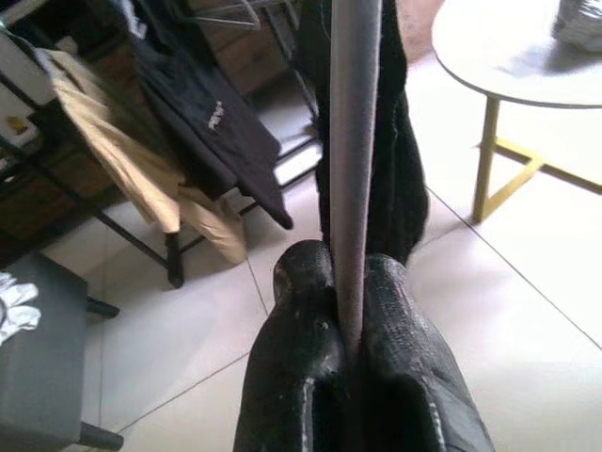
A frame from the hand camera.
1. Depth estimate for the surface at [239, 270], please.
1.161 m
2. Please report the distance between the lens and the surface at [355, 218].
0.061 m
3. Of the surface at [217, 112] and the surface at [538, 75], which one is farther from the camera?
the surface at [217, 112]
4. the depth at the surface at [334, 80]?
0.062 m
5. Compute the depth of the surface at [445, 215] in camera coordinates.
0.958 m
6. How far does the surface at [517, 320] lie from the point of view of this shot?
0.767 m
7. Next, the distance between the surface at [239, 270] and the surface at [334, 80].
1.126 m
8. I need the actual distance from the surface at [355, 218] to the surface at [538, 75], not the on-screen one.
0.610 m
